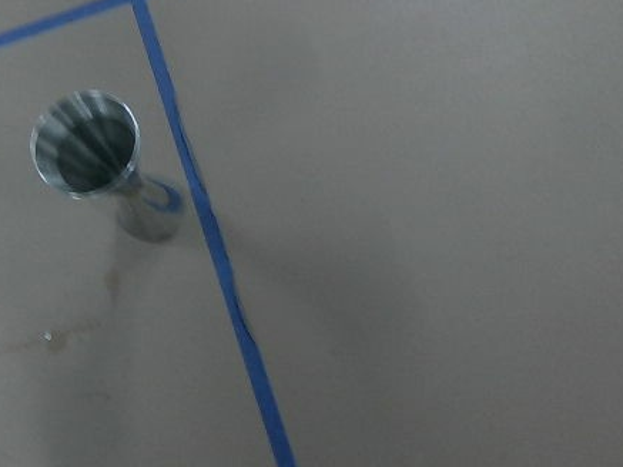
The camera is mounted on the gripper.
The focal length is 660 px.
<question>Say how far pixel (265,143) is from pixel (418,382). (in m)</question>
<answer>Somewhere around 0.16 m.</answer>
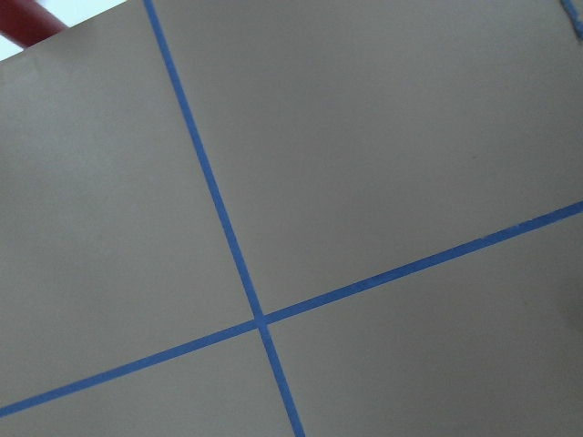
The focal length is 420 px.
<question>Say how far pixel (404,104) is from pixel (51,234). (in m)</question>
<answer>Somewhere around 0.41 m.</answer>
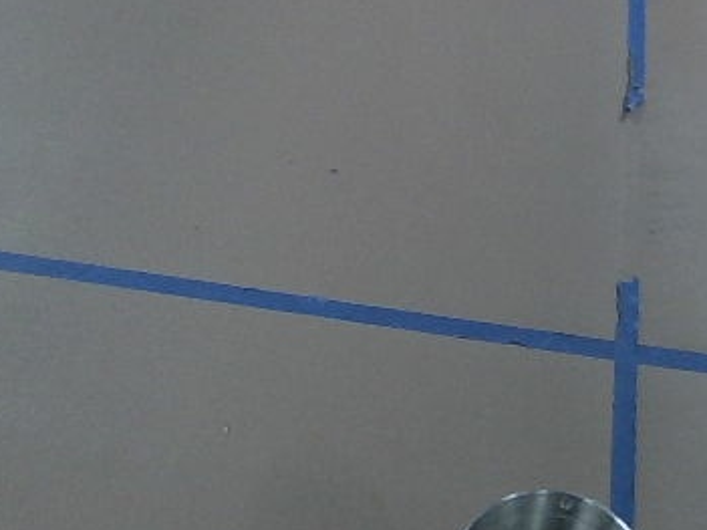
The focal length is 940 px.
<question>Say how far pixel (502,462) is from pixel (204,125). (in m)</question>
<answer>Somewhere around 0.23 m.</answer>
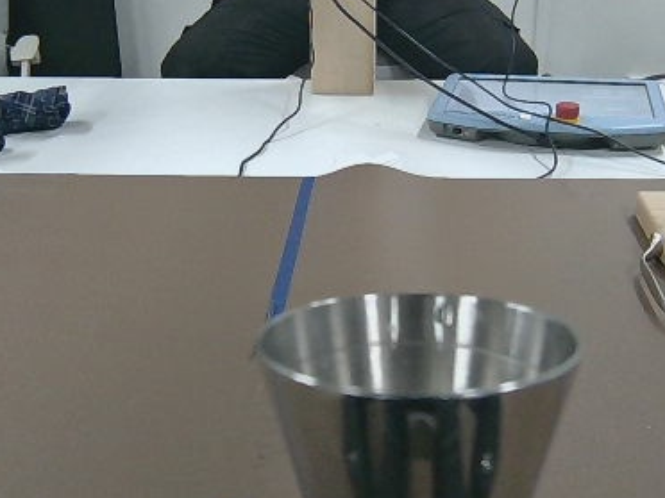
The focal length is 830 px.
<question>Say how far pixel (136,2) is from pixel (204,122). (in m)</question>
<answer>Somewhere around 1.47 m.</answer>
